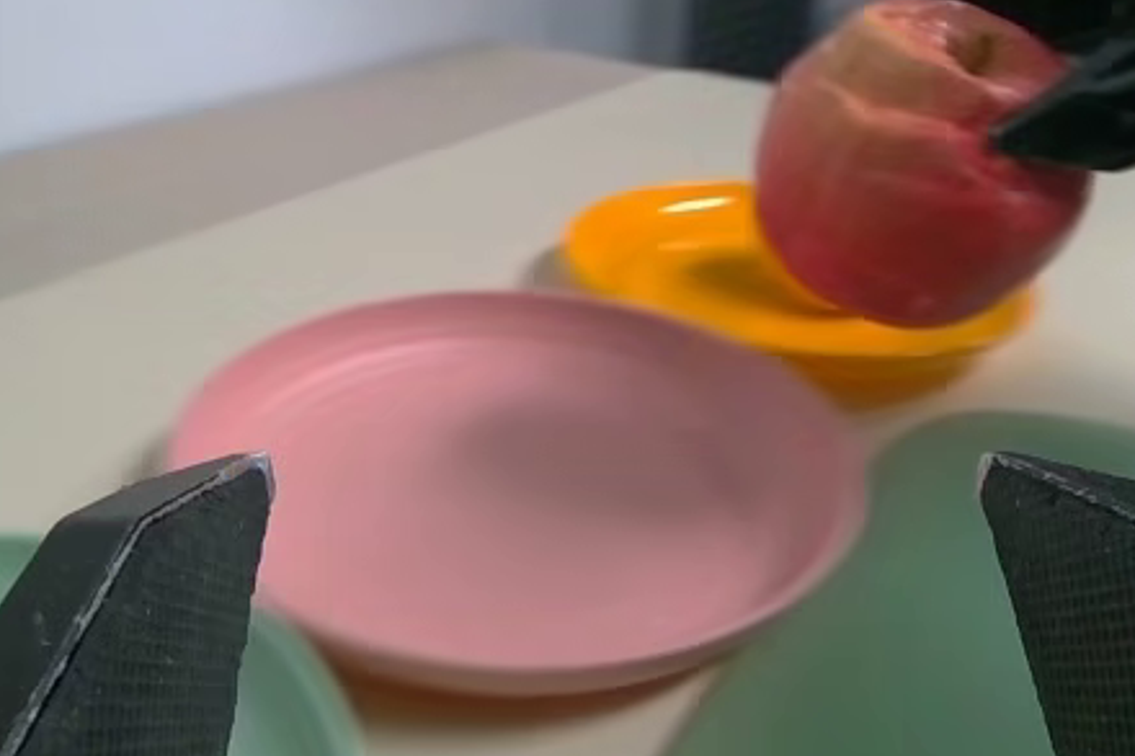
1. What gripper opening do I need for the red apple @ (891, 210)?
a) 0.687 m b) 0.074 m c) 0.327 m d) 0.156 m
b) 0.074 m
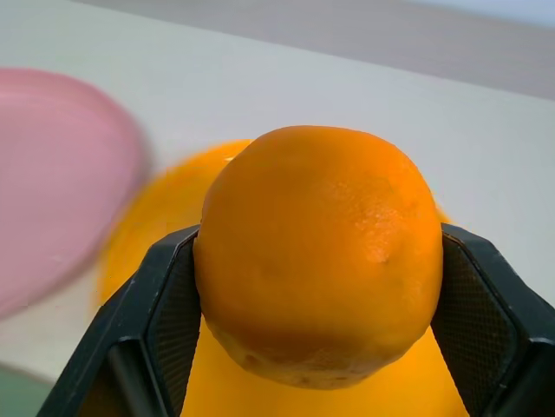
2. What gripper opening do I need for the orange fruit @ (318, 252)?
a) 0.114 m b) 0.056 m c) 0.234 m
b) 0.056 m
